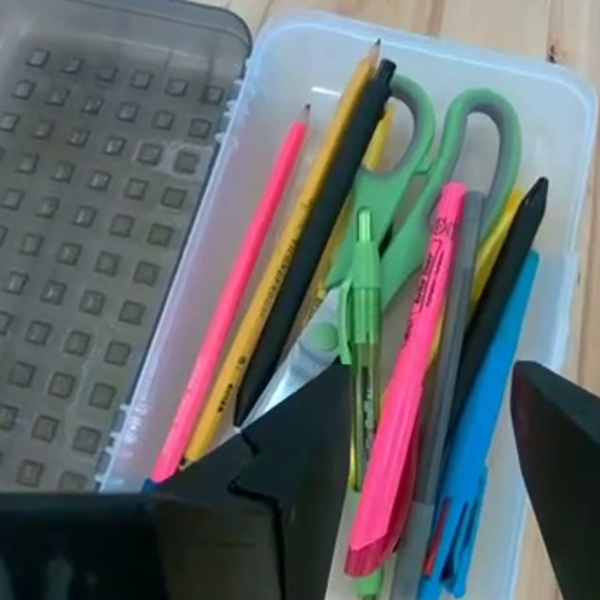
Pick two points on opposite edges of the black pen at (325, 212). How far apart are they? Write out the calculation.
Real size: about 14.7 cm
Opposite edges: (236, 424), (390, 60)
Size in the image = sqrt((390 - 236)^2 + (424 - 60)^2) = 395 px
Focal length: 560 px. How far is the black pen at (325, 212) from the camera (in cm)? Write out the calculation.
Distance = focal length * real size / size in the image = 560 * 14.7 / 395 = 20.8 cm
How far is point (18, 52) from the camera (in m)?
0.256
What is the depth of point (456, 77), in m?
0.219
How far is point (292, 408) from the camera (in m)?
0.083
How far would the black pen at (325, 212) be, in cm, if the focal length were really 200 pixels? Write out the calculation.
Distance = focal length * real size / size in the image = 200 * 14.7 / 395 = 7.4 cm
